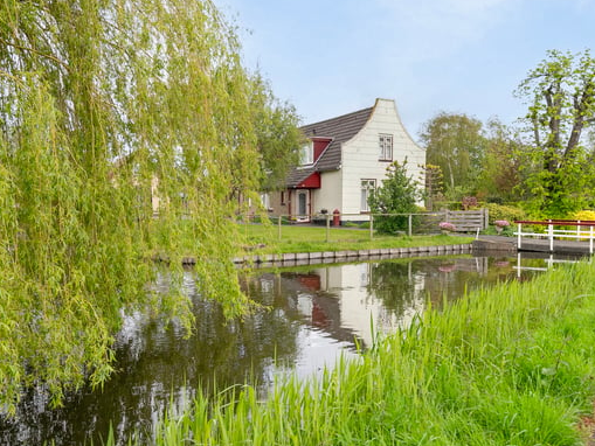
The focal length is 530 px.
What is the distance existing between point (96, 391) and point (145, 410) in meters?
0.78

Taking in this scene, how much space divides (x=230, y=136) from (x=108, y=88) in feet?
4.90

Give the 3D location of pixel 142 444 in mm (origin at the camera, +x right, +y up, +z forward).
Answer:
(-1300, -1852, 4433)

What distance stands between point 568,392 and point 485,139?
1619 inches

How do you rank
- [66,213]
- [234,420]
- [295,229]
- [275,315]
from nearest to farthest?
1. [234,420]
2. [66,213]
3. [275,315]
4. [295,229]

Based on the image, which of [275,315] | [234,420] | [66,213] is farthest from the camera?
[275,315]

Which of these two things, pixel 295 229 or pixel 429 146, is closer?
pixel 295 229

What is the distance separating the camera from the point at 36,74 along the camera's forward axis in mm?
4219

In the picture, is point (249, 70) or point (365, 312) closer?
point (249, 70)

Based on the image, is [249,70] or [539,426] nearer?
[539,426]

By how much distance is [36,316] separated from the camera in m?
4.08

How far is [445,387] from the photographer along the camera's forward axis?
4.11 meters

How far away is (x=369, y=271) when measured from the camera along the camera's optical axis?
15497 mm

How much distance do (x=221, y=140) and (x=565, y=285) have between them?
18.4 feet

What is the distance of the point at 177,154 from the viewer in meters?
5.39

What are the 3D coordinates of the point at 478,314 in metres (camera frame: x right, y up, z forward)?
(1.96, -0.99, 5.79)

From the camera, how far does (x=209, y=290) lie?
19.1 ft

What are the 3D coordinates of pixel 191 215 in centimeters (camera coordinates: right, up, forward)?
(-108, 8, 541)

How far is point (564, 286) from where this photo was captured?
8.03 metres

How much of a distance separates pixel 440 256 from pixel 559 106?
667cm

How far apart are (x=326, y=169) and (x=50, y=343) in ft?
87.1

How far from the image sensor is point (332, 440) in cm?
336

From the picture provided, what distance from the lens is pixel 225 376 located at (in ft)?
19.9
